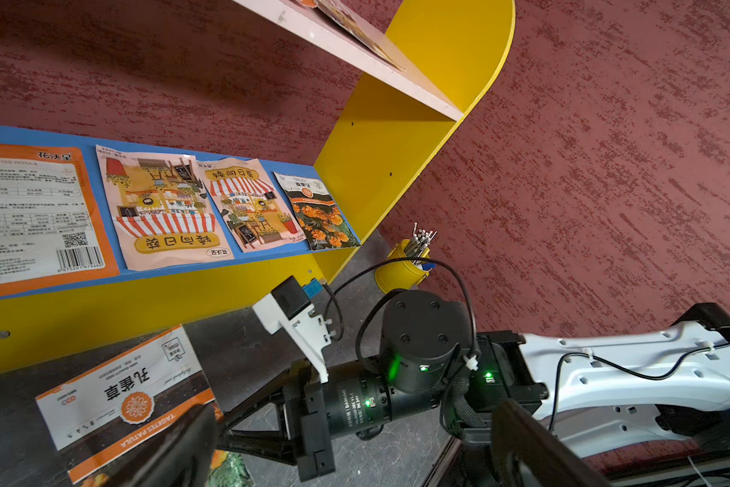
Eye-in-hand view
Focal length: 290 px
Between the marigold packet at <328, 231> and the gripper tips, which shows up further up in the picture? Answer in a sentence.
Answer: In the picture, the marigold packet at <328, 231> appears further up.
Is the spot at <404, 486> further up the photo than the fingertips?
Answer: No.
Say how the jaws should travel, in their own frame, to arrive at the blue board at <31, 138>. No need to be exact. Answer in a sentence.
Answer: The gripper-frame move from the fingertips to the blue board is 35 centimeters to the left, 5 centimeters up and 27 centimeters forward.
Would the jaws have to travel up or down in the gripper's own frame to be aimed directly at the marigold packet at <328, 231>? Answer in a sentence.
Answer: For pointing at the marigold packet at <328, 231>, the required vertical shift in gripper coordinates is down.
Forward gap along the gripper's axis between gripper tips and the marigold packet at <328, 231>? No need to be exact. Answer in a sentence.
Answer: Only counting the approach direction, the marigold packet at <328, 231> is forward of the fingertip plane by 40 centimeters.
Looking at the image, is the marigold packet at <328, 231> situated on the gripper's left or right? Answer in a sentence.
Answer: To center on the marigold packet at <328, 231>, the arm must translate left.
